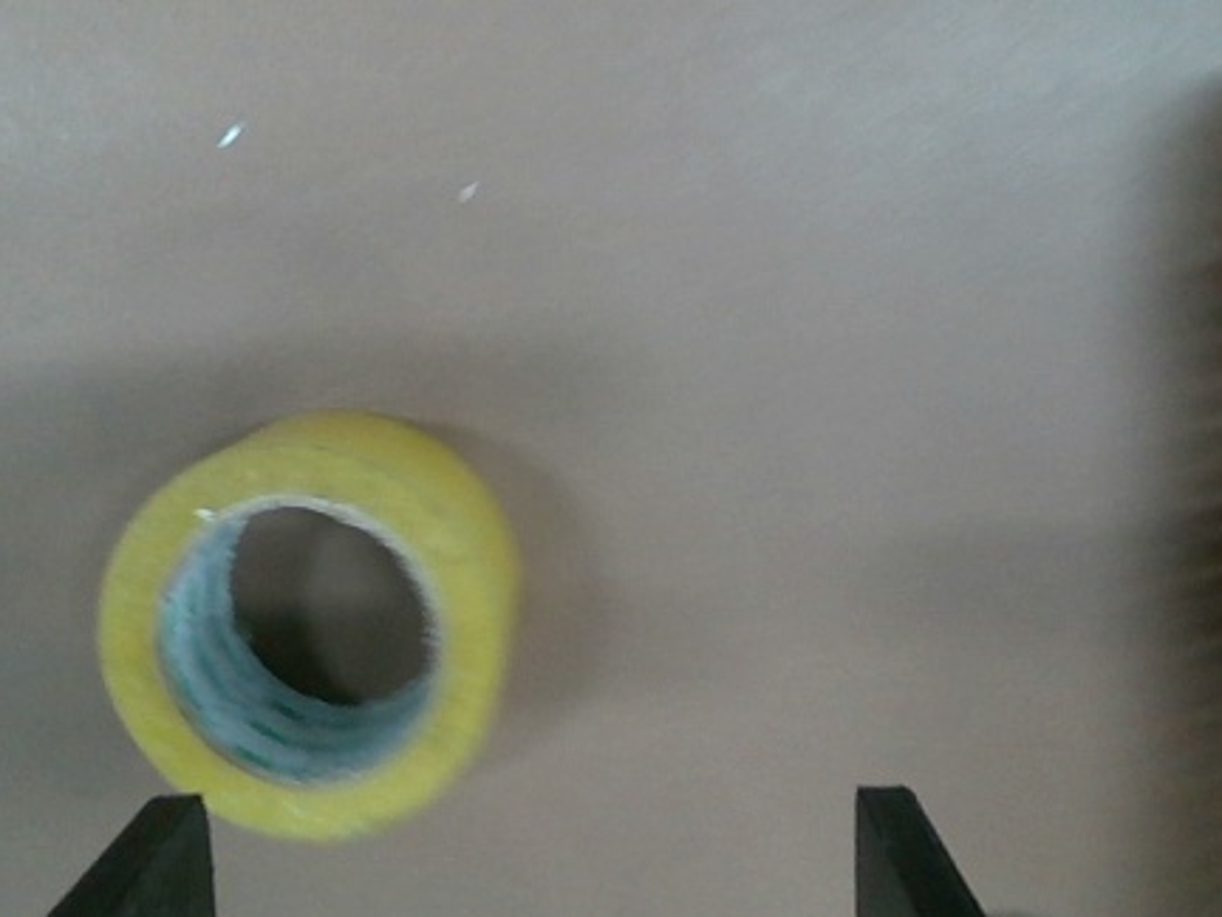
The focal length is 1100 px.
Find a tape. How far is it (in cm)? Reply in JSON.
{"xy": [289, 762], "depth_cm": 30.3}
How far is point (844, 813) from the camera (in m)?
0.333
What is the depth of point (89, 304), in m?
0.314
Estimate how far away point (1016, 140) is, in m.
0.298
